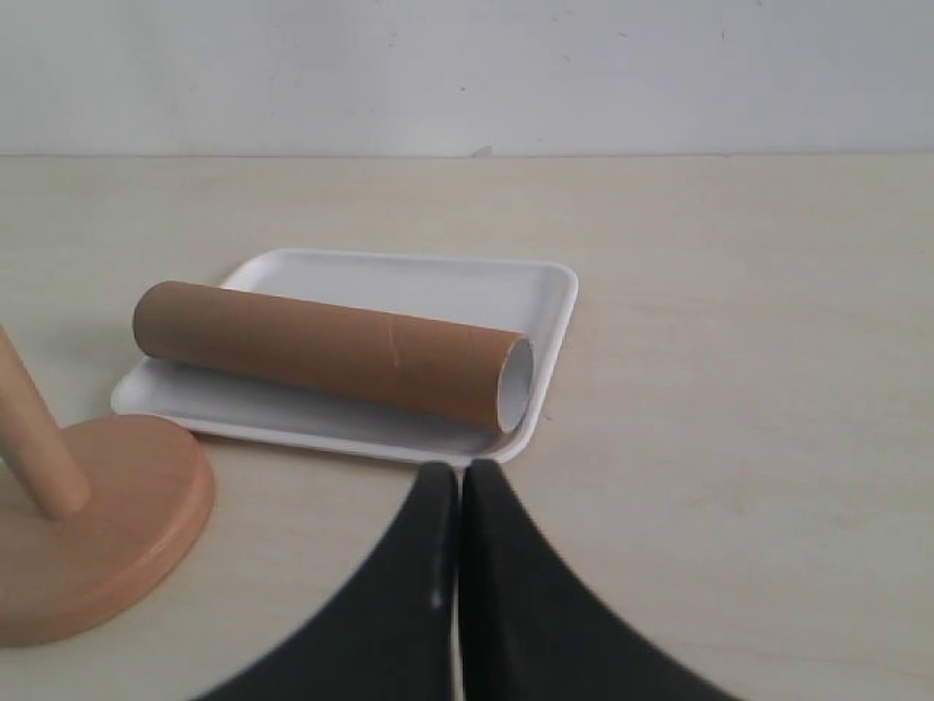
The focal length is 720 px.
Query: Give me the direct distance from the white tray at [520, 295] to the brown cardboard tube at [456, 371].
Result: about 15.1 centimeters
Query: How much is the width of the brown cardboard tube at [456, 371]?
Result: about 4.7 centimeters
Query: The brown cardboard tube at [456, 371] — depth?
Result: about 35.7 centimeters
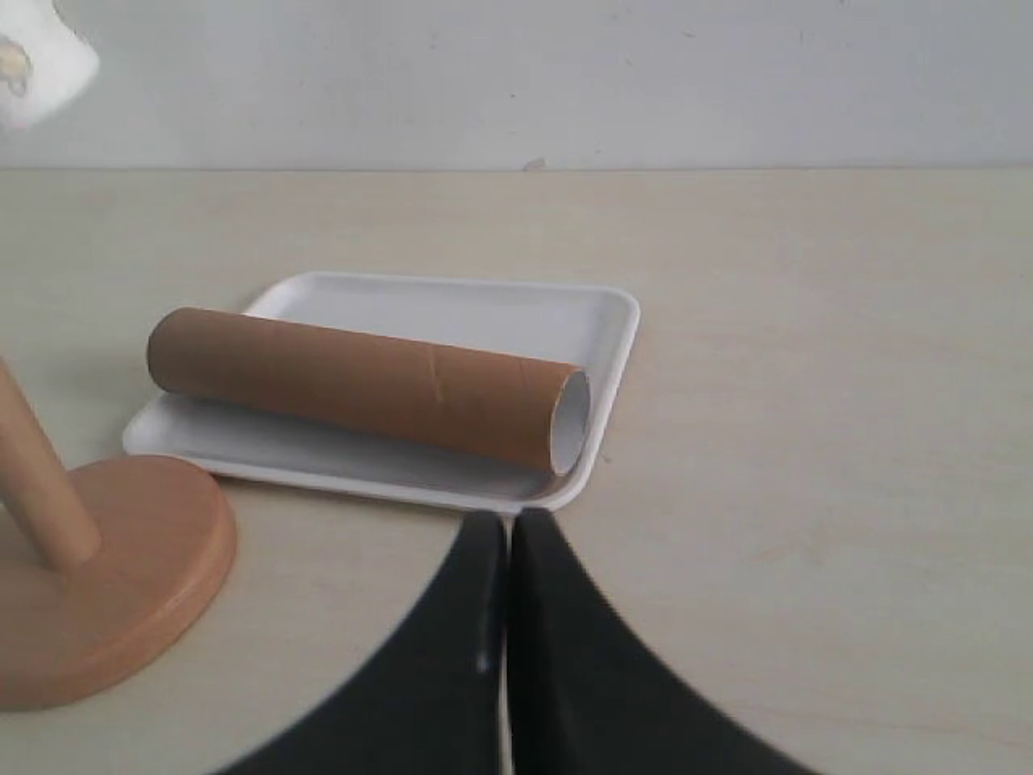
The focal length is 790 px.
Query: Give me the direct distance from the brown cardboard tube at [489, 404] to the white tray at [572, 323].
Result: about 15.0 centimeters
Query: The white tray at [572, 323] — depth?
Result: about 49.6 centimeters
